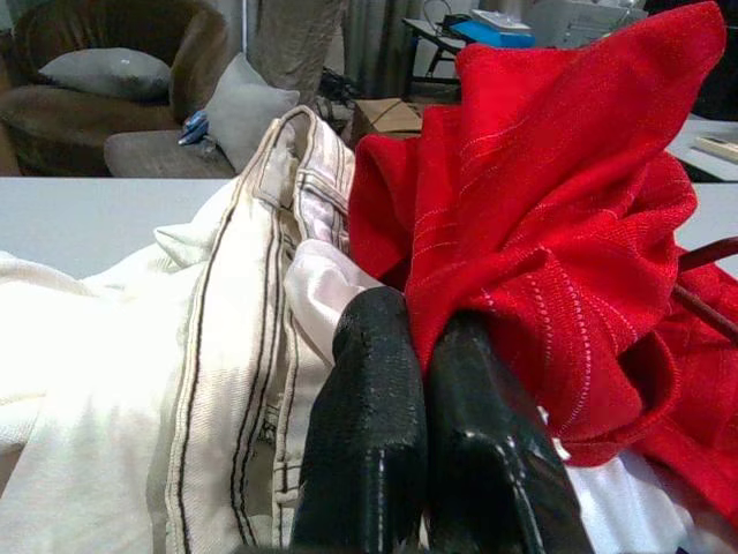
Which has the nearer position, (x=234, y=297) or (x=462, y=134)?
(x=462, y=134)

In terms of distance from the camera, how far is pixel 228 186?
1.039ft

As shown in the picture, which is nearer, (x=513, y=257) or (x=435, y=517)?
(x=435, y=517)

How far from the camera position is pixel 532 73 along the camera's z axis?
0.480ft

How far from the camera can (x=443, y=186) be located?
5.01 inches

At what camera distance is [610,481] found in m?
0.152

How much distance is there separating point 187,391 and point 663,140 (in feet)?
0.493

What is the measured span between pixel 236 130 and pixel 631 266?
110.6 cm

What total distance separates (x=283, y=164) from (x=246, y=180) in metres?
0.023

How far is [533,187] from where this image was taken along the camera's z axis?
0.343 ft

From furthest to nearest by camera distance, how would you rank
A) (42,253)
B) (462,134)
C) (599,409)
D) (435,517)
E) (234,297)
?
(42,253)
(234,297)
(462,134)
(599,409)
(435,517)

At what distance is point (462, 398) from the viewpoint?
63 millimetres

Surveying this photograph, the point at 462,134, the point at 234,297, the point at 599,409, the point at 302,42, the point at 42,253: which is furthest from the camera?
the point at 302,42

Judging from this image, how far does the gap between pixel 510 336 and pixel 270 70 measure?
1247 mm

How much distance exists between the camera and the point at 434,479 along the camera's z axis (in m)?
0.062

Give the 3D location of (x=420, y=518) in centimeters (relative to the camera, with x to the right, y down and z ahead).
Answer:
(0.6, 3.2, 6.2)

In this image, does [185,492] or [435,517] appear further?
[185,492]

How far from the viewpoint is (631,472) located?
15.4 cm

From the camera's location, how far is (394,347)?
6.9 centimetres

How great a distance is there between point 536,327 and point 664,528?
0.378 ft

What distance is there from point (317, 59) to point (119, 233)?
2.745 ft

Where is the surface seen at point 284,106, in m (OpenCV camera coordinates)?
(-0.203, -0.385, 1.069)

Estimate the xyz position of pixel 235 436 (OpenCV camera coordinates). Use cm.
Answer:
(-4.4, 5.1, 15.2)
